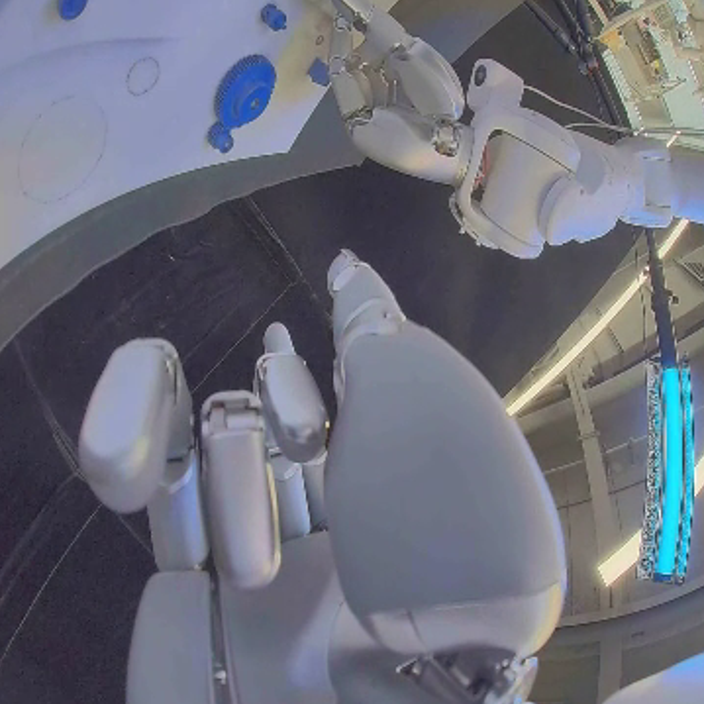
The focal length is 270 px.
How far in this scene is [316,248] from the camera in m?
0.921

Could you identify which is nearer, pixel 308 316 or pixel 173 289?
pixel 173 289

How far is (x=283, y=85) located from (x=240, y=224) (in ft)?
2.278

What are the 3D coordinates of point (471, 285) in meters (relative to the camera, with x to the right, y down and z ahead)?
(0.473, -0.217, 0.979)

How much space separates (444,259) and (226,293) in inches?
30.16

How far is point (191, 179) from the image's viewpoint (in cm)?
23.0

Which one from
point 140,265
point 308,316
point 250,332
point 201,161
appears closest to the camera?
point 201,161

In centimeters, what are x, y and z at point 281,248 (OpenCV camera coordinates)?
(-25.2, -29.9, 90.4)

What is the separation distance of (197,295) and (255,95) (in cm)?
65.4

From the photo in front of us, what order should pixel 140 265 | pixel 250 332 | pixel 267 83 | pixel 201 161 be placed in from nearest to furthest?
1. pixel 267 83
2. pixel 201 161
3. pixel 140 265
4. pixel 250 332

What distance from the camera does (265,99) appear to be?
0.195 metres

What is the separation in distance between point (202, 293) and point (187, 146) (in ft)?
2.020

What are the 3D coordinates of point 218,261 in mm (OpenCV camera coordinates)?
(-423, -234, 767)

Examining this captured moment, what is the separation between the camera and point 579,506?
1839mm

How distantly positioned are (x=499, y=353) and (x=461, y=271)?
0.384 metres

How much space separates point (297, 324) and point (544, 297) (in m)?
1.060

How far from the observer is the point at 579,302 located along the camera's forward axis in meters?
0.993

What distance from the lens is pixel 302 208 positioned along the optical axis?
2.835 ft

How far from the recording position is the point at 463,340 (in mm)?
1077

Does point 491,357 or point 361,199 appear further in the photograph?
point 491,357

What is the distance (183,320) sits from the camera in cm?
67.8

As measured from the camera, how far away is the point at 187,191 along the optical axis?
0.783ft

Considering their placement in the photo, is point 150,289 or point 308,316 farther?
point 308,316
